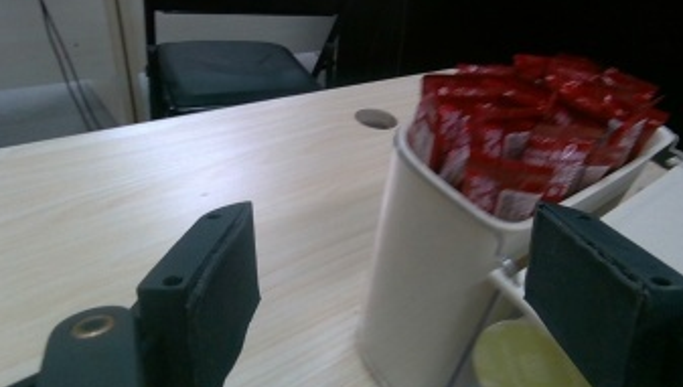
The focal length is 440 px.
Between the spot at pixel [345, 331] and the spot at pixel [536, 197], which is further from where the shot was taken? -> the spot at pixel [345, 331]
Which is at less depth: the spot at pixel [3, 325] or the spot at pixel [102, 236]? -> the spot at pixel [3, 325]
If you stretched a string from the spot at pixel [102, 236] straight to the spot at pixel [517, 106], how long would it be, in mm? -> 272mm
is the spot at pixel [365, 13] closer than 2000mm to the camera -> yes
how far away is the spot at pixel [292, 90] from the camera in this shot
Report lengths in mm. -> 1089mm
Estimate depth: the spot at pixel [517, 106]. Report lengths in mm. -> 183mm
How far are the spot at pixel [345, 331] and the spot at pixel [536, 197] from each other, in mm? -> 157mm
